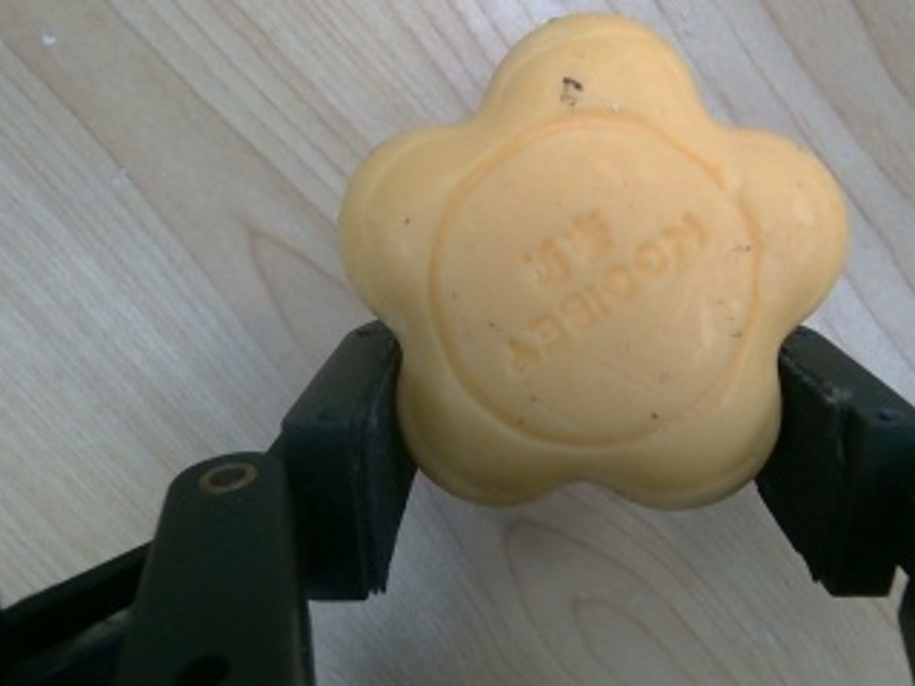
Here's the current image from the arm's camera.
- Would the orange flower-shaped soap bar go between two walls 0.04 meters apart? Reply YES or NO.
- NO
